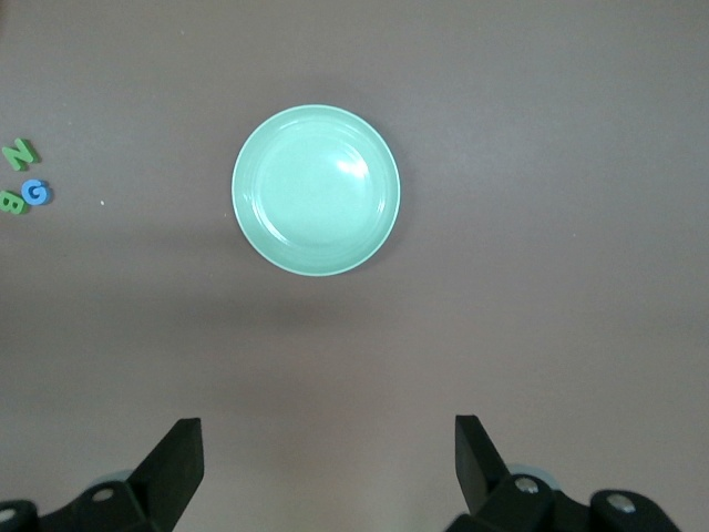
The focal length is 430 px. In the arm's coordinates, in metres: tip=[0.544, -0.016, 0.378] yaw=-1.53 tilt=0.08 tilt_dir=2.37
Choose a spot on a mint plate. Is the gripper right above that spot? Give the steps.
Mint plate: pixel (316, 187)
Where the gripper would land: (364, 262)
Offset right in the picture ≈ -0.058 m
Offset up in the picture ≈ 0.092 m
Picture right, in the arm's axes = (cos(yaw), sin(yaw)) = (cos(-1.53), sin(-1.53)) = (0.041, -0.999)
Picture up, in the arm's axes = (-sin(yaw), cos(yaw)) = (0.999, 0.041)
Move = offset right * picture right + offset up * picture up = -0.058 * (0.041, -0.999) + 0.092 * (0.999, 0.041) = (0.090, 0.062) m
Target = tip + move = (0.544, -0.016) + (0.090, 0.062) = (0.634, 0.046) m
Length of the move = sqrt(0.090^2 + 0.062^2) = 0.109 m
Lined up (within 0.02 m)? 0.109 >= 0.02, so no
